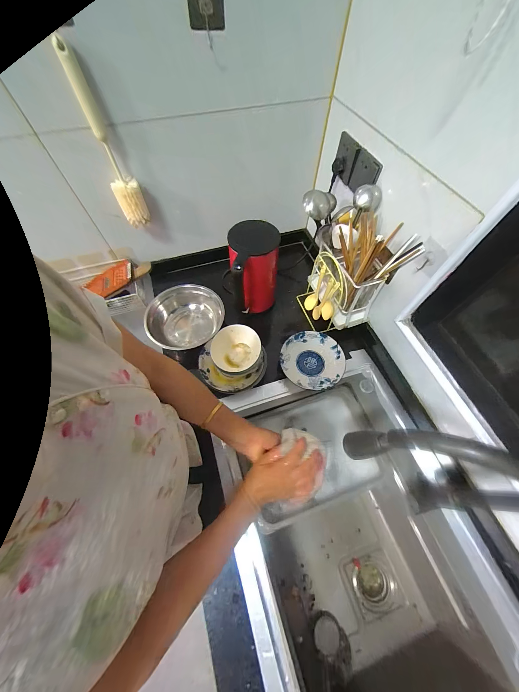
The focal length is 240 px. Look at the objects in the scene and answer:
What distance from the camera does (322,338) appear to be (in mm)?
702

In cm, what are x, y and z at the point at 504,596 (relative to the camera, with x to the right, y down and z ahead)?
(49.4, 50.6, 48.5)

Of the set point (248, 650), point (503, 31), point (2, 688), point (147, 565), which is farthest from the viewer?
point (248, 650)

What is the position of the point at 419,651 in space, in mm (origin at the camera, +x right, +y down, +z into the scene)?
(372, 709, 557)

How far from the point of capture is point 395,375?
2.193ft

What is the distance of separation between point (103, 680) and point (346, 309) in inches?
27.96

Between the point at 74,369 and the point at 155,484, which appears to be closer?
the point at 74,369

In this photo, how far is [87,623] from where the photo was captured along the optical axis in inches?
6.91

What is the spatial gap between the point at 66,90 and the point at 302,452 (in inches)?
31.39

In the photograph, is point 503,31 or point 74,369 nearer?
point 74,369

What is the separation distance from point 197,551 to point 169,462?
0.581 ft

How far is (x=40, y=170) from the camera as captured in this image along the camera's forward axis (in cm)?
56.4

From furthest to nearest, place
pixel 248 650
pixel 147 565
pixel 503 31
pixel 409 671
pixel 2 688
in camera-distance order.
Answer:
1. pixel 409 671
2. pixel 248 650
3. pixel 503 31
4. pixel 147 565
5. pixel 2 688

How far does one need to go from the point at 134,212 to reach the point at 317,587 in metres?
1.087

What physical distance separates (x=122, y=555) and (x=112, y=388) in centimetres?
13.9

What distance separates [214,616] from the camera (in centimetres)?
45.5

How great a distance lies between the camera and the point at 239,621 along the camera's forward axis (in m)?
0.448

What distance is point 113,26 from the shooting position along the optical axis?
0.598 metres

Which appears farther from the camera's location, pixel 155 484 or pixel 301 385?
pixel 301 385

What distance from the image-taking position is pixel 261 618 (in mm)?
457

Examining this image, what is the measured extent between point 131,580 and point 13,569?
0.321 ft

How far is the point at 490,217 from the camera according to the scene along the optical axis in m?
0.357

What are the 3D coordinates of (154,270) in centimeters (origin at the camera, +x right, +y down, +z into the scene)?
(-37.1, -26.6, 84.9)
